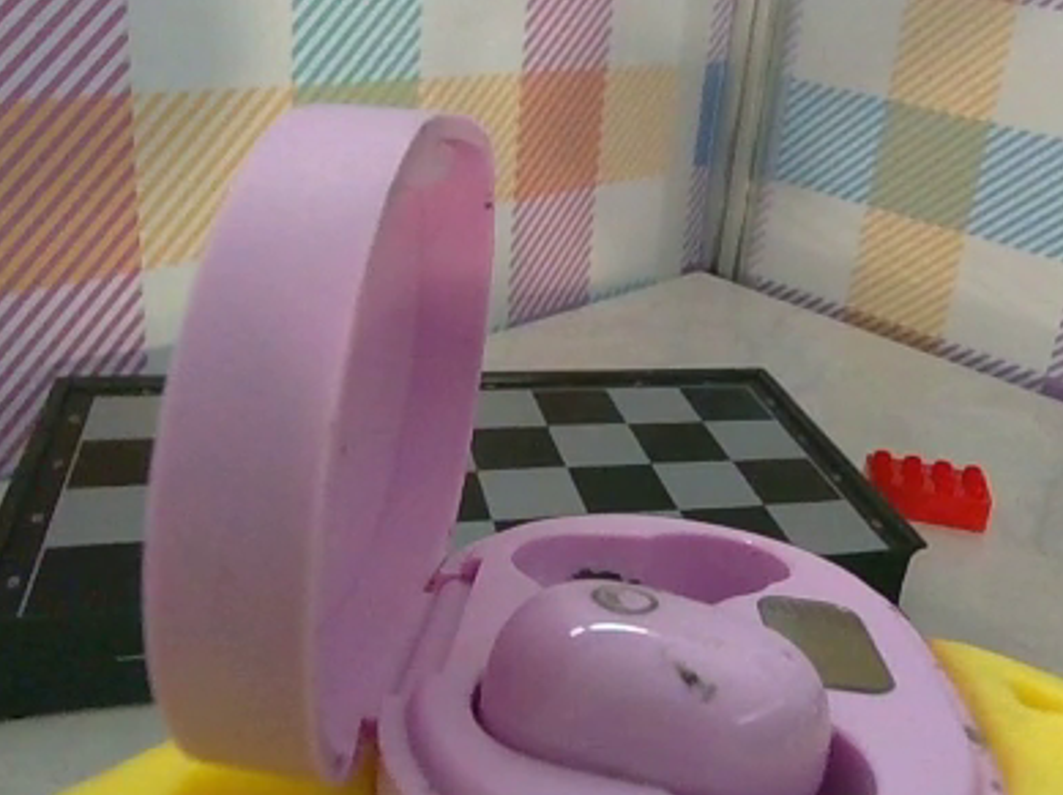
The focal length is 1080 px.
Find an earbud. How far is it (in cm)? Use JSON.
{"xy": [616, 678], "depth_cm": 6.0}
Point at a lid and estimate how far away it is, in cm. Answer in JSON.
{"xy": [323, 378], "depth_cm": 4.9}
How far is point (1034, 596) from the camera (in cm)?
50.3
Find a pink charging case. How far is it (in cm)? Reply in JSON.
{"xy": [318, 626], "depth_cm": 5.2}
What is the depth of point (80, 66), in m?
0.481
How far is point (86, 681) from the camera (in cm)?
35.5
